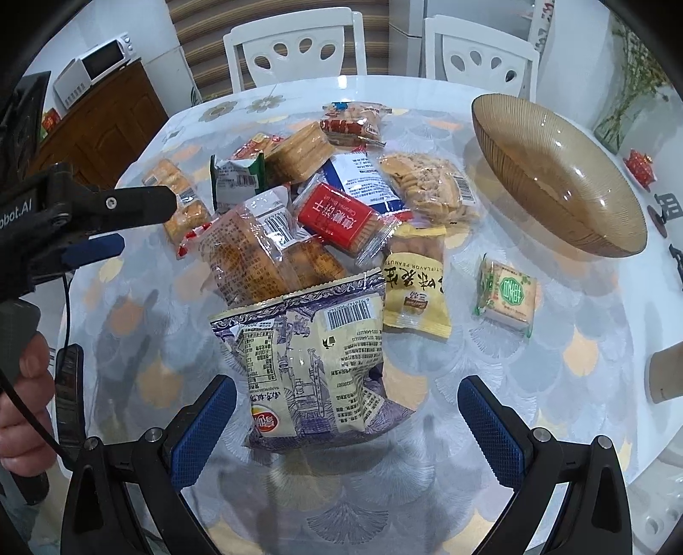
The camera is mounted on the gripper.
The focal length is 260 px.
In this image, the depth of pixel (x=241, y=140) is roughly 29.7 centimetres.
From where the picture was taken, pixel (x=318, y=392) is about 12.9 centimetres away.
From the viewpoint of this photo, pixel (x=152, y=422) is 16.7 centimetres away.
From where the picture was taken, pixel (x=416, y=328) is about 18.1 centimetres away.
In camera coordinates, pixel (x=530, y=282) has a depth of 17.9 centimetres.
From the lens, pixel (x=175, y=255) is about 23.1 centimetres away.
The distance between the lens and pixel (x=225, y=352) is 18.9 centimetres.
